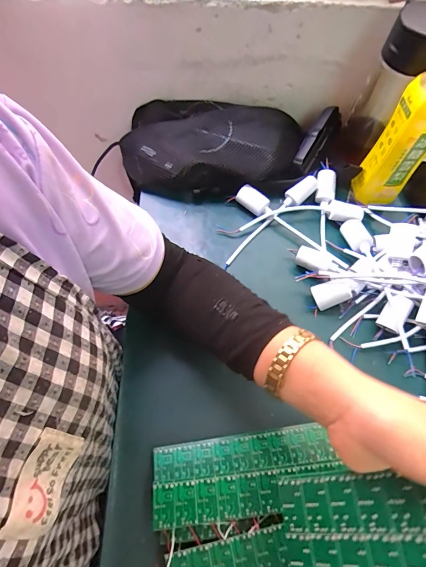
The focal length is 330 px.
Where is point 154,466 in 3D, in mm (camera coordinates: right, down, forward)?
(-61, 189, 336)

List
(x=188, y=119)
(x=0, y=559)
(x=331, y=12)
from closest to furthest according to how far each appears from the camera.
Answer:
(x=0, y=559) < (x=331, y=12) < (x=188, y=119)

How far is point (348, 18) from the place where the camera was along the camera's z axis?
0.405 metres

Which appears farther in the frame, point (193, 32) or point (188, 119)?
point (188, 119)

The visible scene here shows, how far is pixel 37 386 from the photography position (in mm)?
204

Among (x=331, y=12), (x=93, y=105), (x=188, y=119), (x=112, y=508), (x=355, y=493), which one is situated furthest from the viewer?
(x=93, y=105)

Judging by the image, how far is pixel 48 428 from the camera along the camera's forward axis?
208 mm

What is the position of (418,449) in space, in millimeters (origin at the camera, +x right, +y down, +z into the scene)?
(118, 95, 186)

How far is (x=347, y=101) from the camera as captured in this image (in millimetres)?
474

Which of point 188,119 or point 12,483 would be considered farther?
point 188,119

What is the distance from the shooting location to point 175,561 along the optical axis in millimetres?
295

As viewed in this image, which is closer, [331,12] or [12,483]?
[12,483]

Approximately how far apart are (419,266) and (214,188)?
0.955ft

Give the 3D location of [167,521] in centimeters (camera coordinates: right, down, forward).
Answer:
(-4.2, 22.0, 30.1)

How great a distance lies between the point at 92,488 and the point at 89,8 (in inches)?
22.82

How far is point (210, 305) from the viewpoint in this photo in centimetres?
30.6

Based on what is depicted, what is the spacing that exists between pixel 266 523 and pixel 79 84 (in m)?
0.652

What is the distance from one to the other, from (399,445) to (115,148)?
0.557m

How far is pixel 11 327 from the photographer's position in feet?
0.647

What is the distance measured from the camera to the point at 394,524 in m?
0.213

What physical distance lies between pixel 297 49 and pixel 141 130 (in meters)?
0.251

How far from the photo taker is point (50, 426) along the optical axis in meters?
0.209

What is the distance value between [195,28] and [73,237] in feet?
1.197
